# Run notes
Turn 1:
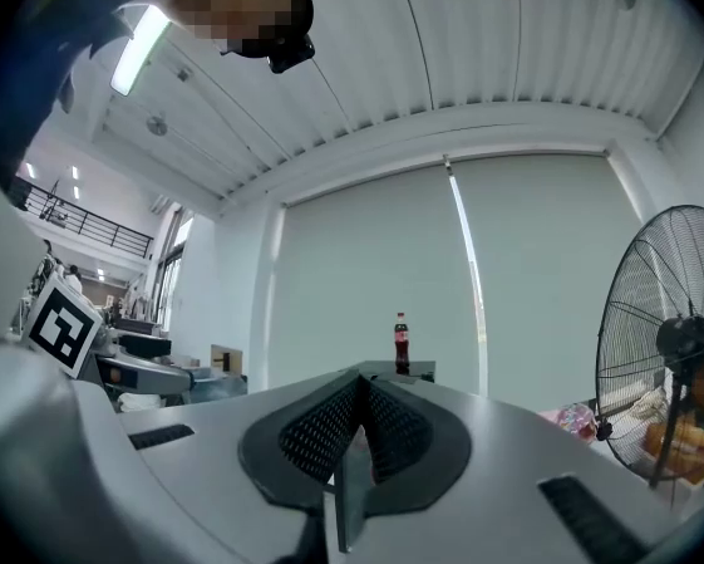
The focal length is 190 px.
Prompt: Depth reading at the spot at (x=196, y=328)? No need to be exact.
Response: Approximately 6 feet.

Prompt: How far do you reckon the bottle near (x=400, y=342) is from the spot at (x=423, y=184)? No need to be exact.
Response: Approximately 4 feet.

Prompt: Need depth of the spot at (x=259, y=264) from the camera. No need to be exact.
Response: Approximately 5 feet.

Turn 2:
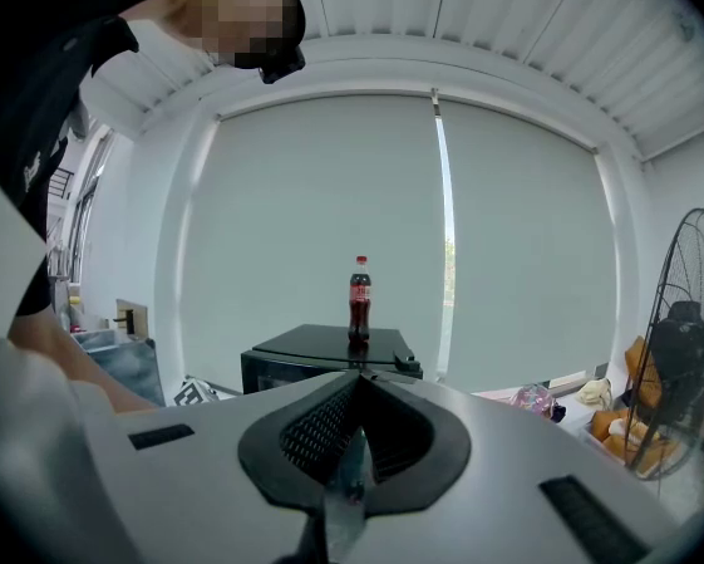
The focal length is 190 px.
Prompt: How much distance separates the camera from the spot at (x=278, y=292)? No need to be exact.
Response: Approximately 3 feet.

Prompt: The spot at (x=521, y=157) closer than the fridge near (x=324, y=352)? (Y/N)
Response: N.

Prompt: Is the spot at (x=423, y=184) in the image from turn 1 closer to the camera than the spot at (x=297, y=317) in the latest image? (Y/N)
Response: N.

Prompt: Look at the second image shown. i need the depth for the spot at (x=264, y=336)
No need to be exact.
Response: Approximately 3 feet.

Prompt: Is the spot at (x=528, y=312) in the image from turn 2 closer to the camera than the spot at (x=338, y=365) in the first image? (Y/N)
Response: Y.

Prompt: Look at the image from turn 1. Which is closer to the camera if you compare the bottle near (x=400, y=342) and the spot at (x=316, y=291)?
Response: The bottle near (x=400, y=342).

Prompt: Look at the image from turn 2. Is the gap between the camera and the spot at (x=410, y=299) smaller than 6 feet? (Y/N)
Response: Y.

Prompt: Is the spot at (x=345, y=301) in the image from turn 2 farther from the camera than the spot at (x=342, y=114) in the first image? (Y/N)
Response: N.

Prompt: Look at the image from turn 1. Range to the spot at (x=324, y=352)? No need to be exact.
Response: Approximately 5 feet.

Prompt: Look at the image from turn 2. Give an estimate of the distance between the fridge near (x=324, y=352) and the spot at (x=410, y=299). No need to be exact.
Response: Approximately 2 feet.

